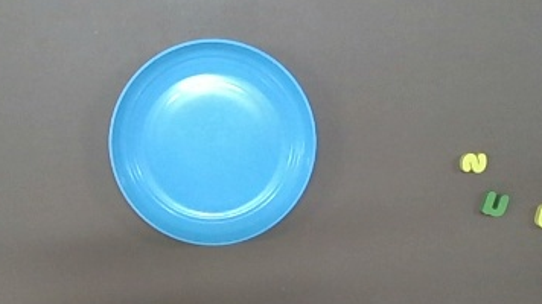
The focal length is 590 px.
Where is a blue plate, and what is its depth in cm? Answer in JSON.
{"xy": [212, 142], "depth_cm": 58.4}
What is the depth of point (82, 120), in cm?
58.3
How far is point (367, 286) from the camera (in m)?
0.620
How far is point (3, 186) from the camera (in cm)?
59.3
